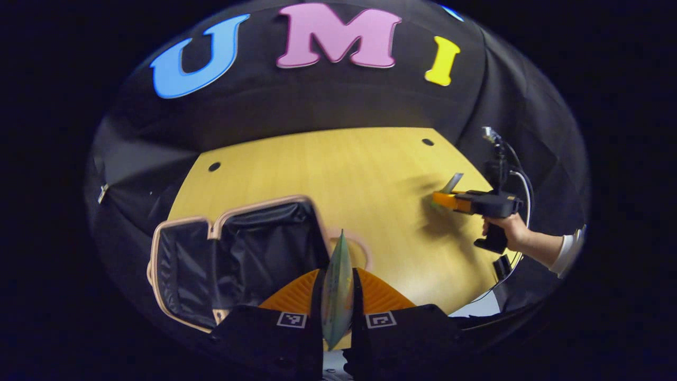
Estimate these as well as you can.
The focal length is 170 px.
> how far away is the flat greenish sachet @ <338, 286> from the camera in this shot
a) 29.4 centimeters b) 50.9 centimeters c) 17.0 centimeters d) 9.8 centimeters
d) 9.8 centimeters
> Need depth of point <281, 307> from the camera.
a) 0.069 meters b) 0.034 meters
a) 0.069 meters
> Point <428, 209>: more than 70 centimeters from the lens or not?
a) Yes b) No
b) No
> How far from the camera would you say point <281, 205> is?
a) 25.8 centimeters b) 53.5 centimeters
a) 25.8 centimeters
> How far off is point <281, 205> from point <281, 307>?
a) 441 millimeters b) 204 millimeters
b) 204 millimeters
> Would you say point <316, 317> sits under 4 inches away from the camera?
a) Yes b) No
a) Yes
